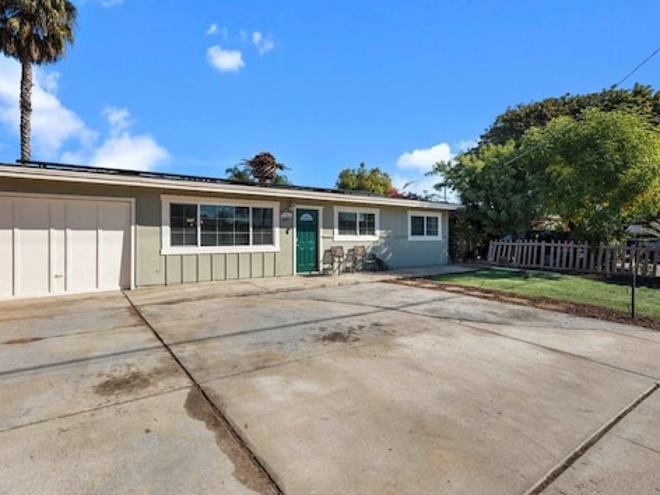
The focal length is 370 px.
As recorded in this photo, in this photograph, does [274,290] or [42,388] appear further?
[274,290]

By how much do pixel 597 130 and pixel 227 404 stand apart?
12843 millimetres

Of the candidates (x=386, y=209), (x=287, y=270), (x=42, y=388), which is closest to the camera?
(x=42, y=388)

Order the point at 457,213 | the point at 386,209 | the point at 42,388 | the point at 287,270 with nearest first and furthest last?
the point at 42,388 → the point at 287,270 → the point at 386,209 → the point at 457,213

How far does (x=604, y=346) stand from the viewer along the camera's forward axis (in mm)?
5155

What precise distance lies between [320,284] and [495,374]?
6.16 meters

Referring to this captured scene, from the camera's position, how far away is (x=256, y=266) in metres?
10.6

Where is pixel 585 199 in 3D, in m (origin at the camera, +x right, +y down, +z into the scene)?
(7.64, -1.47, 11.76)

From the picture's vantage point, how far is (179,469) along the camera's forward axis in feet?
7.43

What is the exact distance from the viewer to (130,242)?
857cm

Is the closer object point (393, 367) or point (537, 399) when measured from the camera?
point (537, 399)

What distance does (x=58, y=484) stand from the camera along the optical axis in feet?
6.80

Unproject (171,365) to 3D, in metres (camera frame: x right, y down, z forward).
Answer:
(-1.70, 1.26, 3.91)

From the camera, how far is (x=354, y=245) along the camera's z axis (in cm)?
1289

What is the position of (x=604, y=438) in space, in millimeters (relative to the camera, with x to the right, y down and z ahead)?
(1976, 1380, 2891)

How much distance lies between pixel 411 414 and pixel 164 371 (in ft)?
8.02

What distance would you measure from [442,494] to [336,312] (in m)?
4.53

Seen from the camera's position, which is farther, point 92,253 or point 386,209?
point 386,209

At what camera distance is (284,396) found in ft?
10.8

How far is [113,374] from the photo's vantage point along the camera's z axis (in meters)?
3.65

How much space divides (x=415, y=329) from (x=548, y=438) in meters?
2.87

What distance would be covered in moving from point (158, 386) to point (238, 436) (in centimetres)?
121

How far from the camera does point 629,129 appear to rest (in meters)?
10.9
